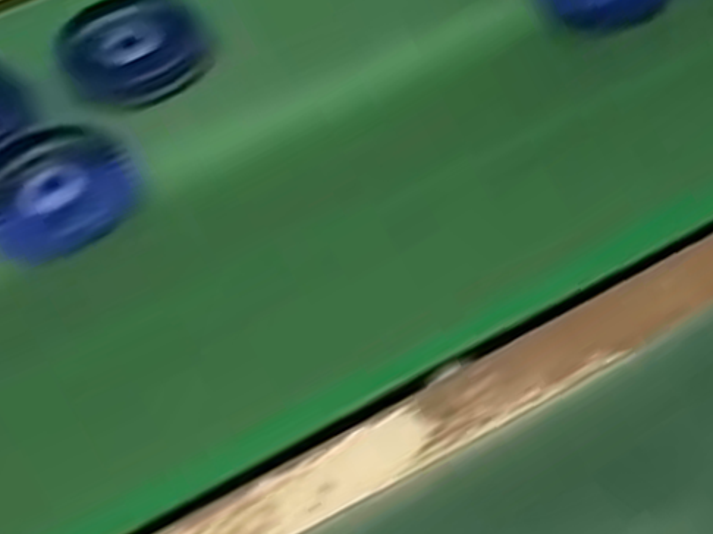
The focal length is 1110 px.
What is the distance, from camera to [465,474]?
1.539 feet

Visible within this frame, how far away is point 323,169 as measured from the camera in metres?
0.64

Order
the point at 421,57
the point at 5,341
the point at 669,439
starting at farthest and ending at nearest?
the point at 421,57, the point at 5,341, the point at 669,439

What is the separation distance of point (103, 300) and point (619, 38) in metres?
0.33

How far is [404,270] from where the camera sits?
0.62 meters

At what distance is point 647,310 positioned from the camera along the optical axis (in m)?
0.52

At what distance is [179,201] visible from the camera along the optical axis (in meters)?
0.63

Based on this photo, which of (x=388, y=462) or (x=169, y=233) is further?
(x=169, y=233)

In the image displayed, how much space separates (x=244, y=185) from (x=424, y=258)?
0.354 ft

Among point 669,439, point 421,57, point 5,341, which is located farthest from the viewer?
point 421,57

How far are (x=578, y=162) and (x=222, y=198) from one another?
20.1cm

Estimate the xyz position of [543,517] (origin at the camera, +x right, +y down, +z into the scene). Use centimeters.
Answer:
(7.8, 10.5, 45.3)

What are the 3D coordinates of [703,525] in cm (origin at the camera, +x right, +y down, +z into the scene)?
(14.4, 10.9, 44.3)

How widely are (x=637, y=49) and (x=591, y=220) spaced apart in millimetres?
112

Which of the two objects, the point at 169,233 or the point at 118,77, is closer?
the point at 169,233

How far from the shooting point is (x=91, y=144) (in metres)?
0.63

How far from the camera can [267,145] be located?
0.65m

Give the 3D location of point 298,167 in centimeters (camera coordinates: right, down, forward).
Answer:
(-3.1, -5.5, 63.9)

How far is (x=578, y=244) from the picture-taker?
62.2 cm

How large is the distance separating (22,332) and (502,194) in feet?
0.86

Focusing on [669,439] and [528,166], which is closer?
[669,439]

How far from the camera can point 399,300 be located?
61.5cm

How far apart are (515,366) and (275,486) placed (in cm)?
12.1
